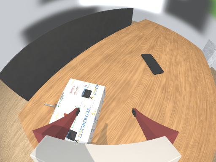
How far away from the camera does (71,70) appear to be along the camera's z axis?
40.0cm

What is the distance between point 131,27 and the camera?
2.479 ft

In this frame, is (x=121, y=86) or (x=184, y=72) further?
(x=184, y=72)

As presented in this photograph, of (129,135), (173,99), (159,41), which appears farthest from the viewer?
(159,41)

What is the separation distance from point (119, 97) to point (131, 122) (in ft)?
0.351

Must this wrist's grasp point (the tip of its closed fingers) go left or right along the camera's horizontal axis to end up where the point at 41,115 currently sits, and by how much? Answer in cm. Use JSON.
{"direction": "left", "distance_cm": 27.5}

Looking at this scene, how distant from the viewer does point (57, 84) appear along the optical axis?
1.152 ft

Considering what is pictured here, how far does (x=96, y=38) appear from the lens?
2.872ft

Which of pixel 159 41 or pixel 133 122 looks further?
pixel 159 41

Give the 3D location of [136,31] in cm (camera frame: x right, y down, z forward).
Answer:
(27.2, -48.6, 70.4)

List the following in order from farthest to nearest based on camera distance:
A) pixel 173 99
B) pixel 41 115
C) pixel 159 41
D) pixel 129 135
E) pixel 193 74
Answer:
pixel 159 41 > pixel 193 74 > pixel 173 99 > pixel 41 115 > pixel 129 135

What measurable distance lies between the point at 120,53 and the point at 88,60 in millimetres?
189

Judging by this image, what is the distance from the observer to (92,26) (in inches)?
28.22

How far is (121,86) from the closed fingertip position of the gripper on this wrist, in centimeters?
20.4

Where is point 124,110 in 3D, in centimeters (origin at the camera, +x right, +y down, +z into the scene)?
(5.9, 10.6, 29.3)

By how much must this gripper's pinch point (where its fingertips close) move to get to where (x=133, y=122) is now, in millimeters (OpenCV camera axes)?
(95, 86, 109)

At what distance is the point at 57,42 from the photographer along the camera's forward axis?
52.0cm

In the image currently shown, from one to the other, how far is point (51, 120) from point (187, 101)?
0.589 meters

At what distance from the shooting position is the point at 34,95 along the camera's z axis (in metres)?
0.311

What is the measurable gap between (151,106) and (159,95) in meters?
0.067

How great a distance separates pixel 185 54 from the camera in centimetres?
54.8

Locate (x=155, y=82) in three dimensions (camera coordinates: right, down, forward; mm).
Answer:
(221, 9, 362)

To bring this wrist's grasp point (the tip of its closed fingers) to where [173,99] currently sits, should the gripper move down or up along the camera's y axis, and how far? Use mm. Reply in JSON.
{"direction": "down", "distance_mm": 29}

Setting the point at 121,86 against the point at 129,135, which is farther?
the point at 121,86

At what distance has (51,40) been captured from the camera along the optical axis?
1.561ft

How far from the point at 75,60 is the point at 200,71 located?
1.014 meters

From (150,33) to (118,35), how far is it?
1.221 feet
